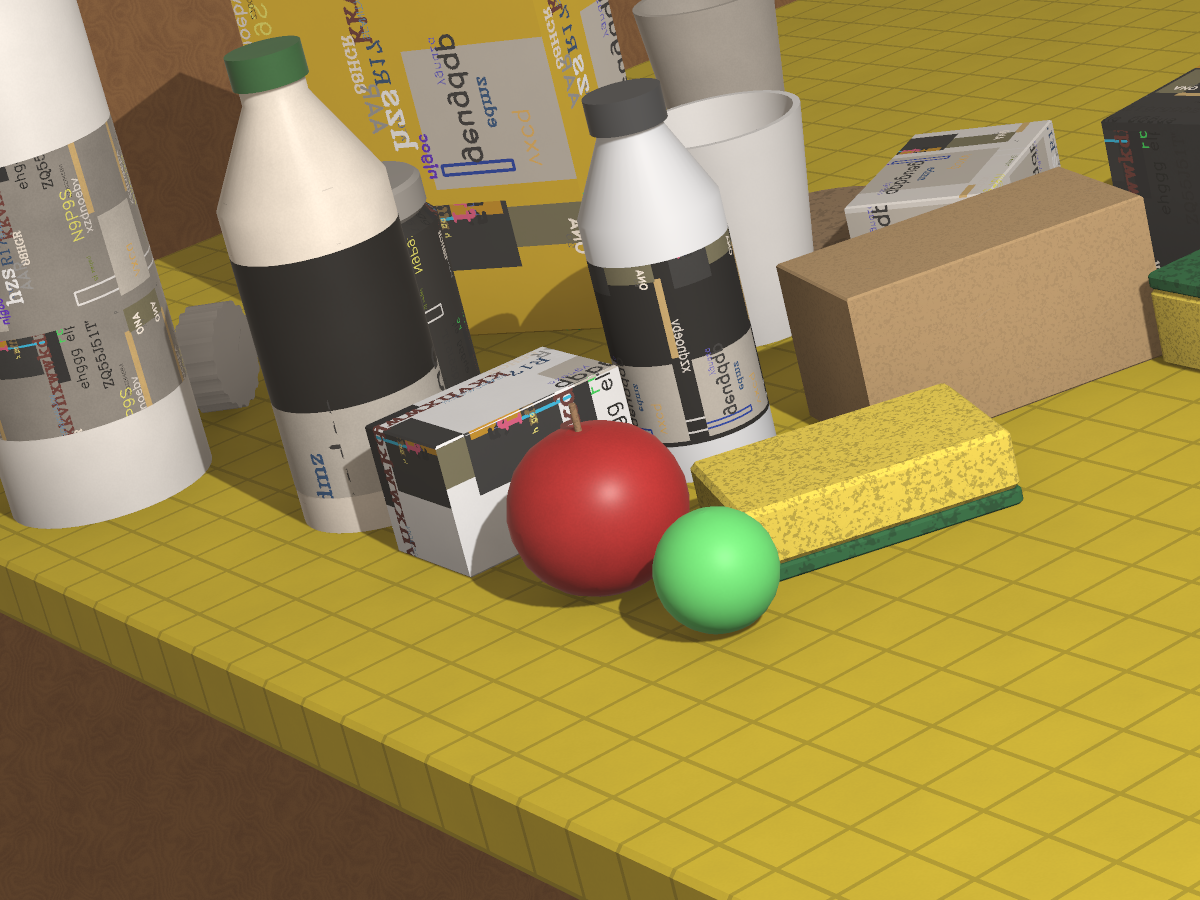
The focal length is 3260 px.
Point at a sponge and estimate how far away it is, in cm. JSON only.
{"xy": [867, 478], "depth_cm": 112.2}
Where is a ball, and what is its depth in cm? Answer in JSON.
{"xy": [716, 570], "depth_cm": 107.0}
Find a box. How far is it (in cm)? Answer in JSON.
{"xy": [479, 451], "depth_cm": 118.8}
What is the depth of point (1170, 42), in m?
1.65
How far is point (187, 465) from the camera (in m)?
1.36
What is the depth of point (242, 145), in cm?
123.4
